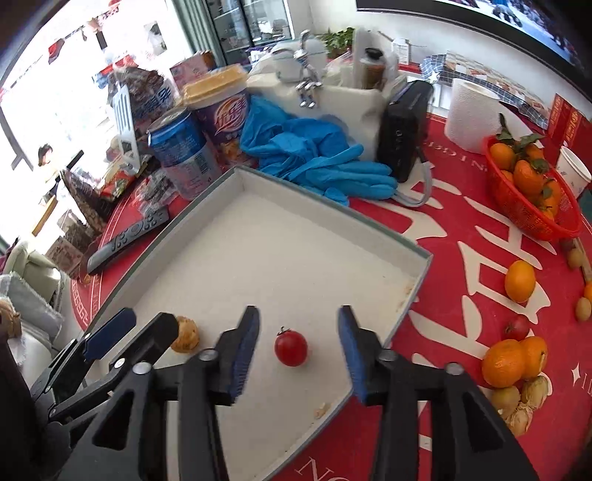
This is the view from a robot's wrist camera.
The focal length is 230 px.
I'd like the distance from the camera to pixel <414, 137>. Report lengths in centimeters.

17.4 cm

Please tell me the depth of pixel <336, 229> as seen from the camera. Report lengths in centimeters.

19.2 cm

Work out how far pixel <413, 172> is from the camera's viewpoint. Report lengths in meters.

0.234 m

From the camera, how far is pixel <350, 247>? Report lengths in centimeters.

18.8 cm

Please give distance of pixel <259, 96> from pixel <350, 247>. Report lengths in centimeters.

20.5 cm

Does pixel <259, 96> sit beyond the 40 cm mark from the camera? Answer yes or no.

No

